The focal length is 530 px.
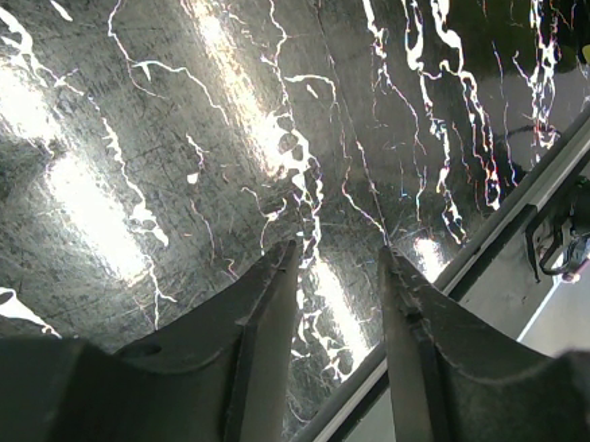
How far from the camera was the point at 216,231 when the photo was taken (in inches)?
11.42

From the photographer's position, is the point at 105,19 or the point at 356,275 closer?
the point at 105,19

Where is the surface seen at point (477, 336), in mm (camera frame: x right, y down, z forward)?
(29, 18, 82)

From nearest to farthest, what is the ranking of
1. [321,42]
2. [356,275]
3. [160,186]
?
[160,186] < [321,42] < [356,275]

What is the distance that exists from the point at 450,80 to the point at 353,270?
167 millimetres

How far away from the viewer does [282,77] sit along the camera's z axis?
29.5 cm

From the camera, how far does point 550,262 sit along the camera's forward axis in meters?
0.559

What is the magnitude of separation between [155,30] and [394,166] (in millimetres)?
192

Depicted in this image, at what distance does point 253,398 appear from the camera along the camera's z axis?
79mm

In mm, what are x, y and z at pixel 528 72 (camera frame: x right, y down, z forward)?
(220, -140, 468)

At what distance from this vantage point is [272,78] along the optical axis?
291mm

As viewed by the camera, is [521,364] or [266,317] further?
[266,317]

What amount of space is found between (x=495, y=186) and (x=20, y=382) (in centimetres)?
48.0

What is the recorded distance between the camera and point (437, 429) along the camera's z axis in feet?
0.184

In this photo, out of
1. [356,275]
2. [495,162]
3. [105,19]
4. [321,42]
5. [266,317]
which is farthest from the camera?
[495,162]

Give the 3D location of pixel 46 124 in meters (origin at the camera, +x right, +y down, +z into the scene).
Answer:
(-0.103, -0.040, 0.226)

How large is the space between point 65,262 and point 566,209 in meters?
0.505

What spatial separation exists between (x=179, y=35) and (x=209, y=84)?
2.7 cm

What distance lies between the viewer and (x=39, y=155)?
22.7cm

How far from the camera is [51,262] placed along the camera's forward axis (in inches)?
9.45

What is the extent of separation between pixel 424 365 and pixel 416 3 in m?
0.339

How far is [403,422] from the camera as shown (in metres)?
0.087
